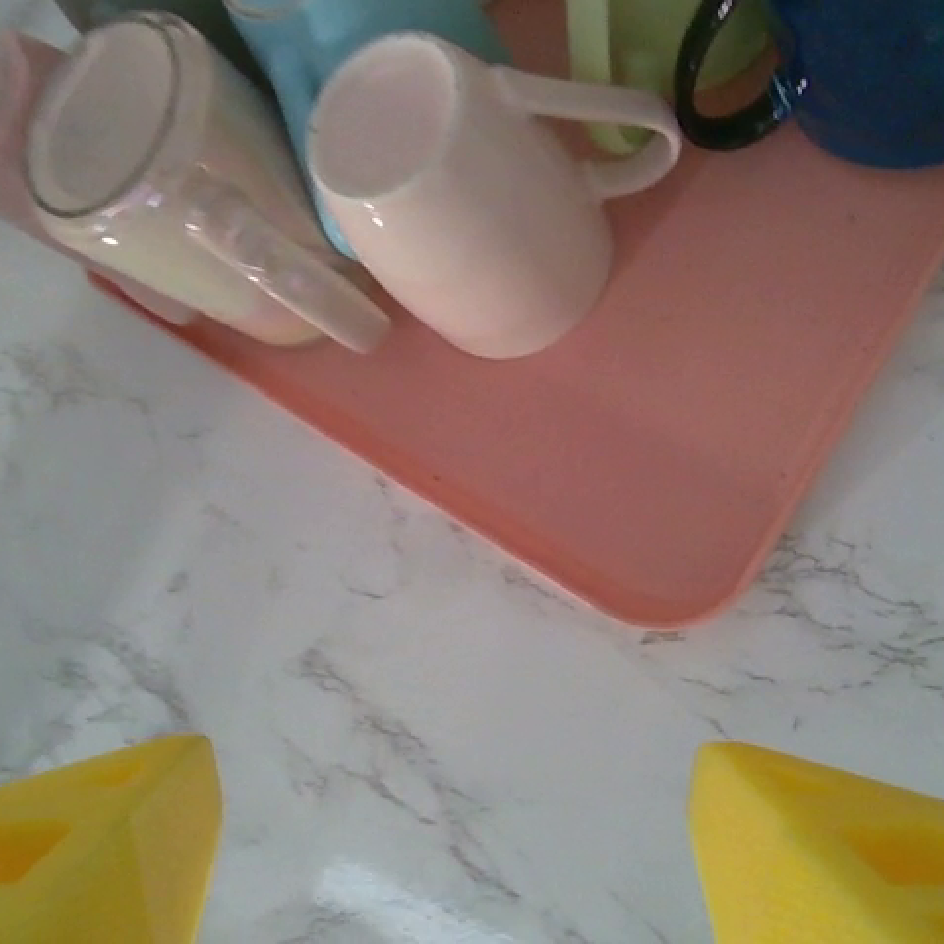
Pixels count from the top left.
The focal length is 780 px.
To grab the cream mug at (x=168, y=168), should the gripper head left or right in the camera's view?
Left.
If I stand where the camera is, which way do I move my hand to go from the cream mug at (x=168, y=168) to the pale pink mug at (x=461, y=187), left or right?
Right.
